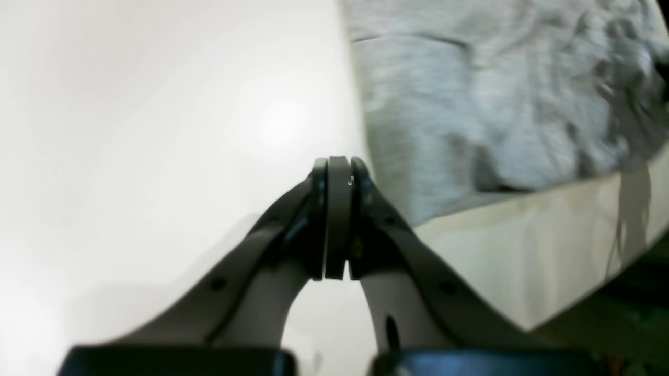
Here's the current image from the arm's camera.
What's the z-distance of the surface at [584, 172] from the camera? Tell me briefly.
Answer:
That's 274 mm.
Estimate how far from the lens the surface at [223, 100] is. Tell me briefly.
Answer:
The surface at [223, 100] sits about 169 mm away.
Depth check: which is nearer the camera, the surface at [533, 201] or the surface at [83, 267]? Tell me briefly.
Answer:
The surface at [83, 267] is closest.
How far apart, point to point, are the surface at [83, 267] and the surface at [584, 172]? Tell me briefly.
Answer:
Estimated: 398 mm.
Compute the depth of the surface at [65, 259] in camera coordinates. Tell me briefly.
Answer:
Around 145 mm.
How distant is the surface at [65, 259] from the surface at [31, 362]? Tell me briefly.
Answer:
Roughly 55 mm in a straight line.
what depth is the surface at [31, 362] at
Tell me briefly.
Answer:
I'd estimate 140 mm.
